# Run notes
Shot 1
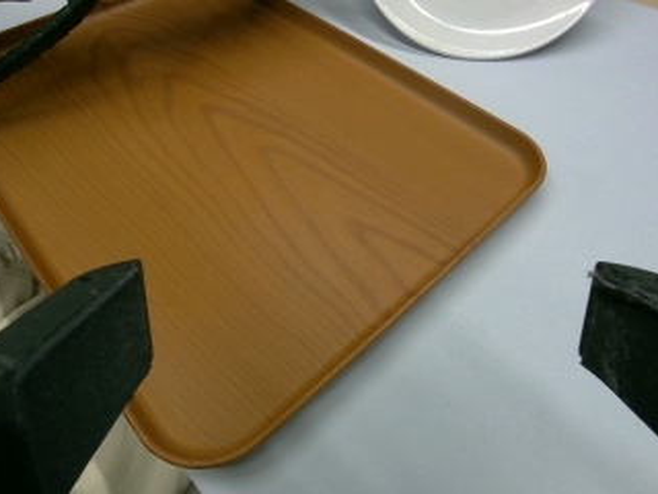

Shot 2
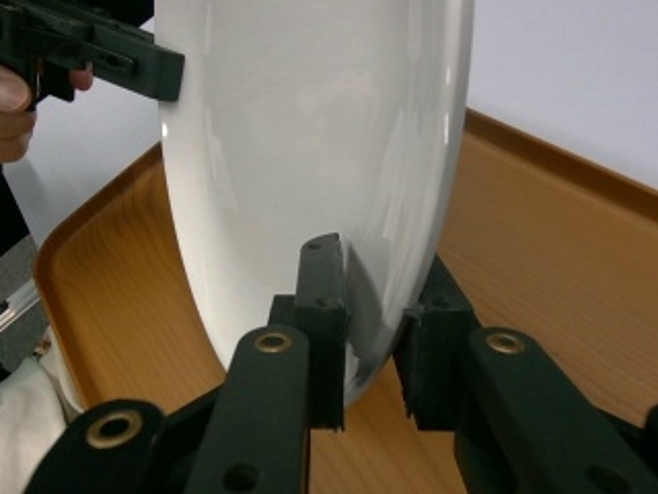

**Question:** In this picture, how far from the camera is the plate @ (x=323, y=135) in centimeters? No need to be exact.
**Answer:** Roughly 12 cm from the viewpoint.

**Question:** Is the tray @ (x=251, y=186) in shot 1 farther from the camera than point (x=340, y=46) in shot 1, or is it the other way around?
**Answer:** Point (x=340, y=46) in shot 1 is deeper.

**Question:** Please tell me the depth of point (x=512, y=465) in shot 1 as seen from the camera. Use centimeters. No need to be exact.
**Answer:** Roughly 18 cm.

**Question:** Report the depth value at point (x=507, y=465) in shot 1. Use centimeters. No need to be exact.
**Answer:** About 18 cm from the camera.

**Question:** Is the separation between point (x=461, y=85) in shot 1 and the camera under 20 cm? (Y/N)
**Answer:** N

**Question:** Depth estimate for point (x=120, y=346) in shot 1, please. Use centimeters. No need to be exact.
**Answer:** I'd say 8 cm.

